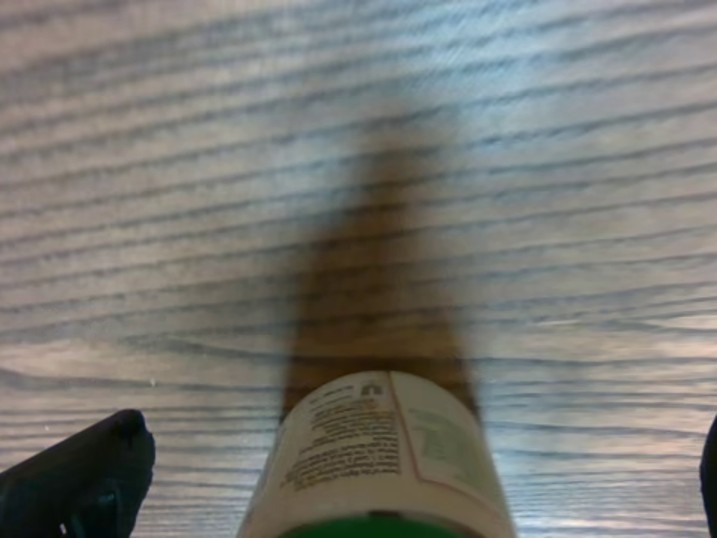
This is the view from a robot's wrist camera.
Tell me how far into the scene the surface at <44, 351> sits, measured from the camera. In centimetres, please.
roughly 15.4 centimetres
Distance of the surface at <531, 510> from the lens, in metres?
roughly 0.155 metres
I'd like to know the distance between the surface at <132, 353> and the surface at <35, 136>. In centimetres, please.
roughly 6.6 centimetres
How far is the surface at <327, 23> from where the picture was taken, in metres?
roughly 0.124 metres
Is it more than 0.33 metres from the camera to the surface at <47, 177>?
no
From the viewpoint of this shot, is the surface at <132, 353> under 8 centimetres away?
no
